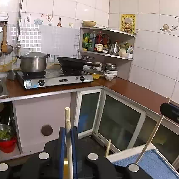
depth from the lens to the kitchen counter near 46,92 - 1.01 m.
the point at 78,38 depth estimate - 1.71 m.
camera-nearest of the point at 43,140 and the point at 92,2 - The point at 43,140.
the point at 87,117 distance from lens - 1.47 m.
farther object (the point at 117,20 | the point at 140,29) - The point at 117,20.
